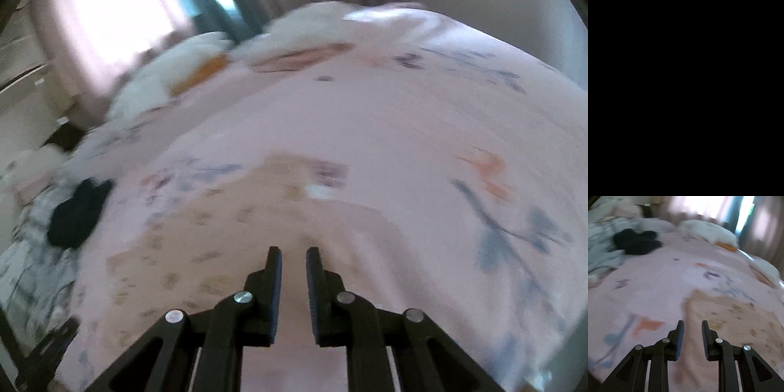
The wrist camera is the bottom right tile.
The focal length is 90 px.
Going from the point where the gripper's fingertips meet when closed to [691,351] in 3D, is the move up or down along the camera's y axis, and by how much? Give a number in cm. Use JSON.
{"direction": "down", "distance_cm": 5.2}

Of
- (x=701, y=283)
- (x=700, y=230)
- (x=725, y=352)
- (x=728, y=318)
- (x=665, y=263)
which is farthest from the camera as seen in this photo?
(x=700, y=230)

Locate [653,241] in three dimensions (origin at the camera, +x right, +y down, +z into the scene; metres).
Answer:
(-0.201, -0.315, 0.472)

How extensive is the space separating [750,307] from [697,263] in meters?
0.321

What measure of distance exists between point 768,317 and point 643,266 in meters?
0.522

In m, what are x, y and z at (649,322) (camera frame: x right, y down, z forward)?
(-0.073, 0.055, 0.170)

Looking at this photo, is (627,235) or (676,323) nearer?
(676,323)

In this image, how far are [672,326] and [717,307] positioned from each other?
4.85 inches

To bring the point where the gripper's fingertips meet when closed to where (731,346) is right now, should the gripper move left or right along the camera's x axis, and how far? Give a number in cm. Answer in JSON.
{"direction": "right", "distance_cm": 2.5}

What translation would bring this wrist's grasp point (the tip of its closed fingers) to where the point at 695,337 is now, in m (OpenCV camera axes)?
(0.004, 0.035, 0.024)

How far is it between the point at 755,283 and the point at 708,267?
30.4cm

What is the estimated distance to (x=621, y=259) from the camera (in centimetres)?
36.5

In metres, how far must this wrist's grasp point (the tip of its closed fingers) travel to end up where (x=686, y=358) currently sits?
0.061

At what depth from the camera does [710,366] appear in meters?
0.112

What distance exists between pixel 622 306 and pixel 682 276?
0.216 metres

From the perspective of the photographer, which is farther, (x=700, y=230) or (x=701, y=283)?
(x=700, y=230)

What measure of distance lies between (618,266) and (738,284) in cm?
53.7

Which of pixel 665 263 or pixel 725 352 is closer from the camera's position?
pixel 725 352

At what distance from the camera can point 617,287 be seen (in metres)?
0.225

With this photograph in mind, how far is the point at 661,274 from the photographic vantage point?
1.033 ft

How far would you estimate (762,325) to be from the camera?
7.71 inches

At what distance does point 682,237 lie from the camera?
622 mm

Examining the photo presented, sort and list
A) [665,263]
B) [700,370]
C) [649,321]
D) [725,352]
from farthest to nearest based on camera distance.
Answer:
[665,263]
[649,321]
[700,370]
[725,352]

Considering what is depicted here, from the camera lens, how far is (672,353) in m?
0.065

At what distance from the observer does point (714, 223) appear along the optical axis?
39.45 inches

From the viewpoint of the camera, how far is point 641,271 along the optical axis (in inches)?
12.27

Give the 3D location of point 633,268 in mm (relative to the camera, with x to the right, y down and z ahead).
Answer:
(-207, -100, 318)
